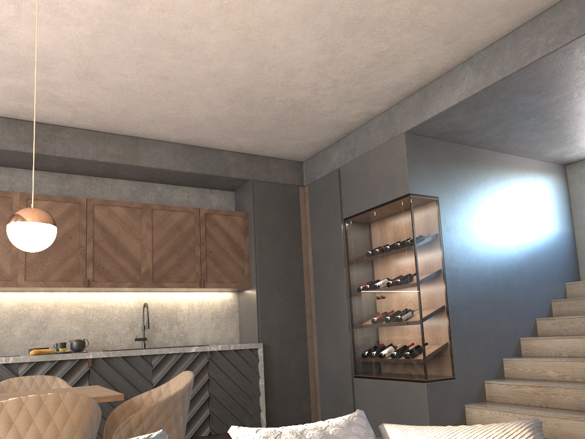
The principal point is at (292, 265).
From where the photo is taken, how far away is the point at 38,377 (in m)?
3.28

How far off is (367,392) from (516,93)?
114 inches

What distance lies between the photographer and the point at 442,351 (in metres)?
4.34

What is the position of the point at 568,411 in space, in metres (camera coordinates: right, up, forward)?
(2.08, -1.09, 3.80)

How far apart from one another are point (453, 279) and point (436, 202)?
714 mm

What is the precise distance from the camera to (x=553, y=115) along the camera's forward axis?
14.1 ft

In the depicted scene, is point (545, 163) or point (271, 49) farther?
point (545, 163)

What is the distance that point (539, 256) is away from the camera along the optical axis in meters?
5.21

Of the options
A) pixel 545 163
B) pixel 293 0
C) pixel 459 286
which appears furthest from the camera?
pixel 545 163

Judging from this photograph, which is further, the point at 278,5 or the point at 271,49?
the point at 271,49

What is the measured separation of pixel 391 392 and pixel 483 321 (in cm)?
108

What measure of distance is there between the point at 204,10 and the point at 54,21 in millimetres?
962

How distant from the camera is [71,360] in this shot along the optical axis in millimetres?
4383

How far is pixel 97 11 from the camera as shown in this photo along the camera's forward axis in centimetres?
313

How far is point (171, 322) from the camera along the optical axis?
17.8ft

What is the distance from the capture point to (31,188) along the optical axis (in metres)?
4.94

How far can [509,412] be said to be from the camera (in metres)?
3.99

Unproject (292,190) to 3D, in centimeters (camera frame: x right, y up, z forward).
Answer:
(0, 88, 585)

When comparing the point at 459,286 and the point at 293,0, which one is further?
the point at 459,286

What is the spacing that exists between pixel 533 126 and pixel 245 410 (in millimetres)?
3821

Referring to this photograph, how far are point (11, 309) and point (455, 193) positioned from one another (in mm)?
4285

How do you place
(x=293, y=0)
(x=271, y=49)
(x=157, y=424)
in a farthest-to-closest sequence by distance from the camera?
(x=271, y=49) → (x=293, y=0) → (x=157, y=424)

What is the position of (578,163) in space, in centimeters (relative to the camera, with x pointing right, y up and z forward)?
(316, 113, 558)
